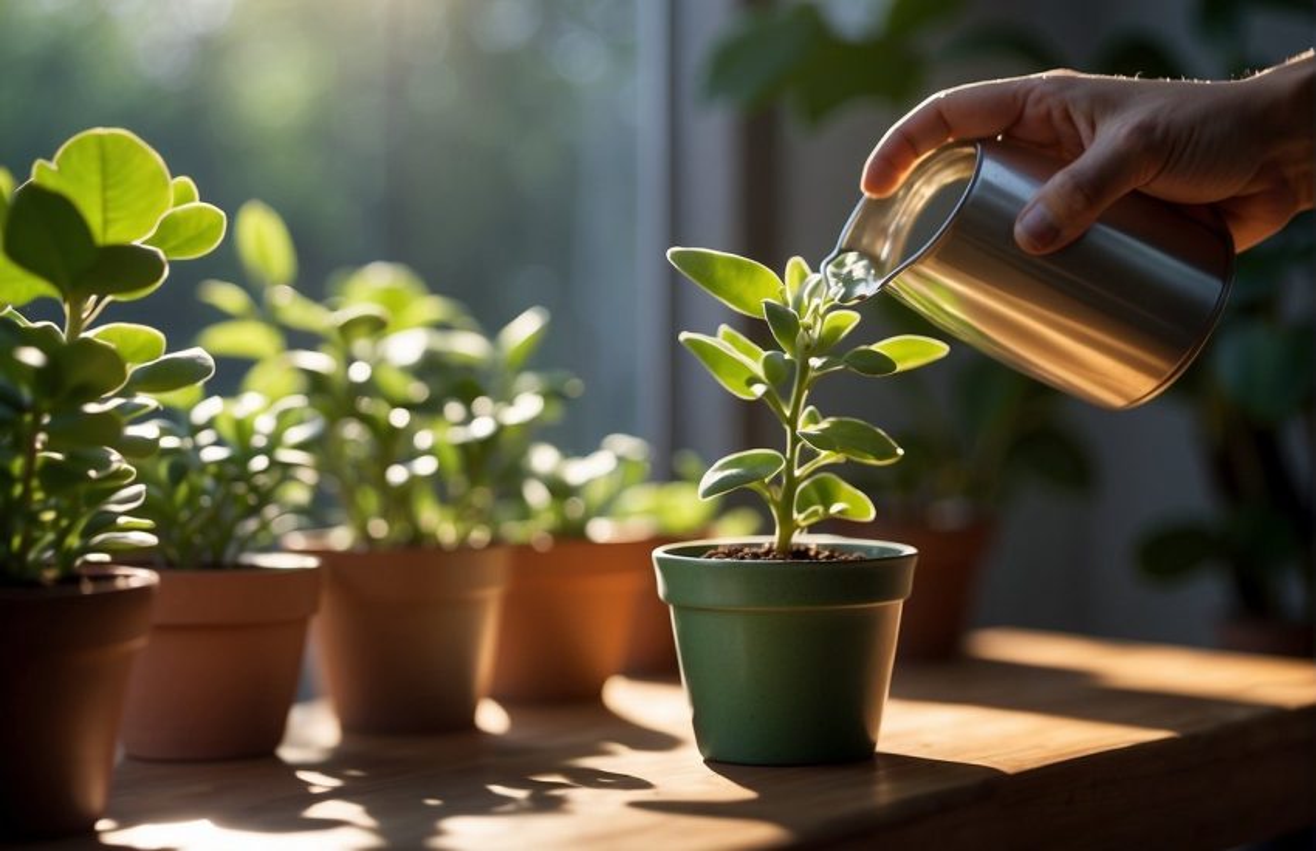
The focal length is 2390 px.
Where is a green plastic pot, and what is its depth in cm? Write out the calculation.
Location: (787, 649)
Edge pixels: (678, 652), (895, 645)
Size in pixels = √((895 - 678)² + (652 - 645)²) = 217 px
Physical size ≈ 7.7 cm
Distance = focal length · physical size / size in pixels = 2390 · 7.7 / 217 = 84.8 cm
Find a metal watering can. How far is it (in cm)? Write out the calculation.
Location: (1056, 296)
Edge pixels: (852, 215), (1211, 327)
Size in pixels = √((1211 - 852)² + (327 - 215)²) = 376 px
Physical size ≈ 13.5 cm
Distance = focal length · physical size / size in pixels = 2390 · 13.5 / 376 = 85.8 cm
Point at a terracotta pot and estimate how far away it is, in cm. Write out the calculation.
Location: (222, 661)
Edge pixels: (155, 758), (291, 554)
Size in pixels = √((291 - 155)² + (758 - 554)²) = 245 px
Physical size ≈ 9.4 cm
Distance = focal length · physical size / size in pixels = 2390 · 9.4 / 245 = 91.7 cm
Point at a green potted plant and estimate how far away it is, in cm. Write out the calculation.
Location: (392, 469)
Edge pixels: (262, 205), (452, 729)
Size in pixels = √((452 - 262)² + (729 - 205)²) = 557 px
Physical size ≈ 23.7 cm
Distance = focal length · physical size / size in pixels = 2390 · 23.7 / 557 = 101.7 cm
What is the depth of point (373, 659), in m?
0.974
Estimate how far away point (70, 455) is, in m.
0.789
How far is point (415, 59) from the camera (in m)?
1.359
